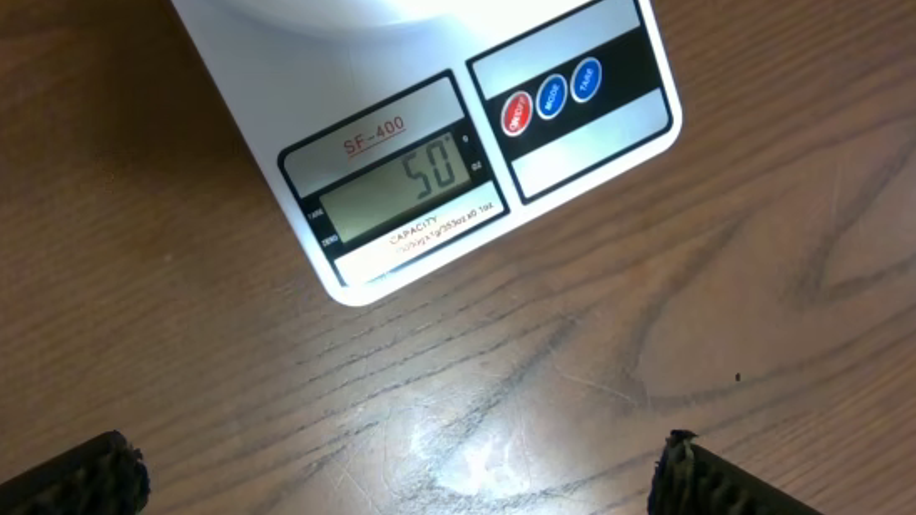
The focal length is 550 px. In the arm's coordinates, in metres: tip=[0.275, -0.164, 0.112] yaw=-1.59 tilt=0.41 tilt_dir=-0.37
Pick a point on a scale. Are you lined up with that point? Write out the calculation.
Scale: at (418, 179)
Spot straight below the gripper: (358, 345)
Offset right in the image ≈ 0.020 m
Offset up in the image ≈ 0.062 m
Image right, in the arm's axes = (cos(yaw), sin(yaw)) = (cos(-1.59), sin(-1.59)) = (-0.019, -1.000)
Image up, in the arm's axes = (-sin(yaw), cos(yaw)) = (1.000, -0.019)
Move = offset right × image right + offset up × image up = 0.020 × (-0.019, -1.000) + 0.062 × (1.000, -0.019) = (0.062, -0.021) m
Goal = tip + move = (0.275, -0.164) + (0.062, -0.021) = (0.337, -0.185) m
Length of the move = √(0.062² + (-0.021)²) = 0.065 m
Lined up (within 0.02 m)? 0.065 ≥ 0.02, so no
